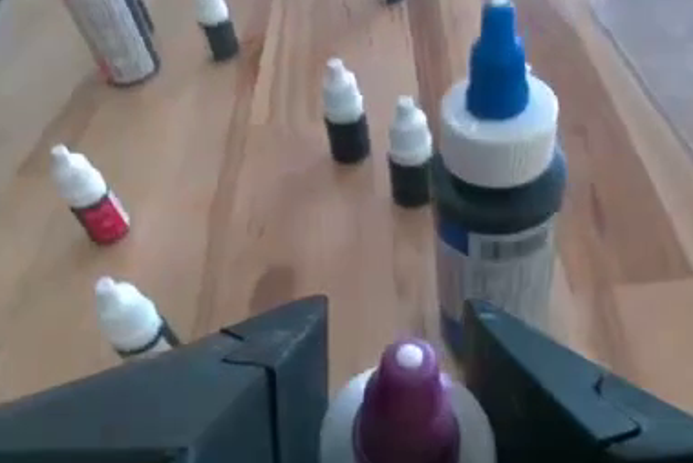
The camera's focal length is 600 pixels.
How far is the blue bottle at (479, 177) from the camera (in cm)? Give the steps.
Actual size ≈ 3.2 cm
Opposite edges: (432, 177), (565, 177)
Size in the image = 565 - 432 = 133 px
Distance from the camera = focal length × actual size / size in the image = 600 × 3.2 / 133 = 14.4 cm
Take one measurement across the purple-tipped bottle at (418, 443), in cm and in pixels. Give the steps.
Actual size ≈ 2.4 cm
Opposite edges: (320, 443), (492, 443)
Size in the image = 492 - 320 = 172 px
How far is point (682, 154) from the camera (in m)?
0.247
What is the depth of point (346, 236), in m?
0.245
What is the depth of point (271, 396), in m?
0.065
